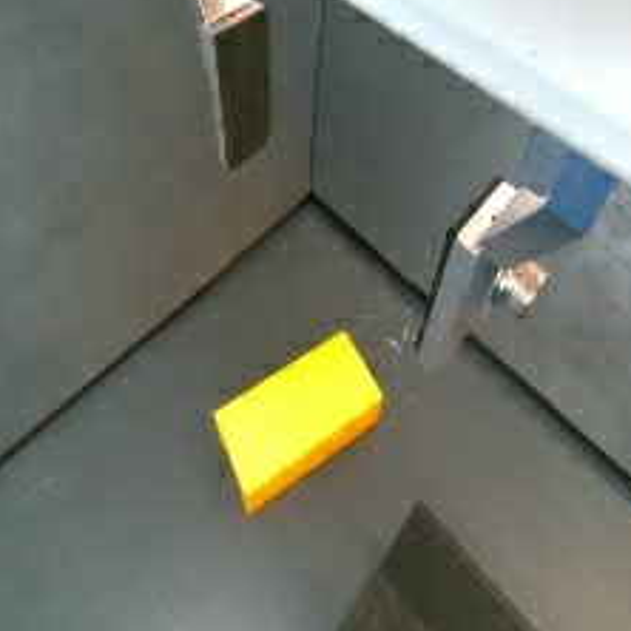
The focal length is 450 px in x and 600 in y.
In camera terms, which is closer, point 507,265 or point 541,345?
point 507,265

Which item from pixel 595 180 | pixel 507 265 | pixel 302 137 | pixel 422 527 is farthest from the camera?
pixel 302 137

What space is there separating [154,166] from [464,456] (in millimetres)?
273

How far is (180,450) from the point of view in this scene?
0.979 ft

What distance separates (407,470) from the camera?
29.8cm

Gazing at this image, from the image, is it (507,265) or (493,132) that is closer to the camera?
(507,265)

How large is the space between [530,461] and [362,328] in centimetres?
13.6

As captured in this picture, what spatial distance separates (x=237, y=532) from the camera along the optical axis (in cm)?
27.5

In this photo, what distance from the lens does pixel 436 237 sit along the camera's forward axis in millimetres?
354

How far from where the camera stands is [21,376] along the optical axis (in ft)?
0.94

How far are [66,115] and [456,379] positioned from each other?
31.0 centimetres

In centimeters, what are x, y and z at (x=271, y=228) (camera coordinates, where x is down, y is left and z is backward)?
(-5.8, 3.9, -39.9)

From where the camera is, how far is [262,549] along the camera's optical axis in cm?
27.0

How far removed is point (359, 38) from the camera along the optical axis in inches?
15.42

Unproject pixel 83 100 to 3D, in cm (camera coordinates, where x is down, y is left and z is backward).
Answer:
(-11.3, 16.2, -30.5)

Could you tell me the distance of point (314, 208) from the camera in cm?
41.2

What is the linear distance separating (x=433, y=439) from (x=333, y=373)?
78mm

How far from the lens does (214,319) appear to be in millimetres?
350

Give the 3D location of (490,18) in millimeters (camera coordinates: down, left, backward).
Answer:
(-36, -28, -72)

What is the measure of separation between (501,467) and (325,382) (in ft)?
0.41

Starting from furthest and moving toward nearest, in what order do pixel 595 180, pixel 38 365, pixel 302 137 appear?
pixel 302 137
pixel 38 365
pixel 595 180

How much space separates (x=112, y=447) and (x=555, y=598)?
288mm
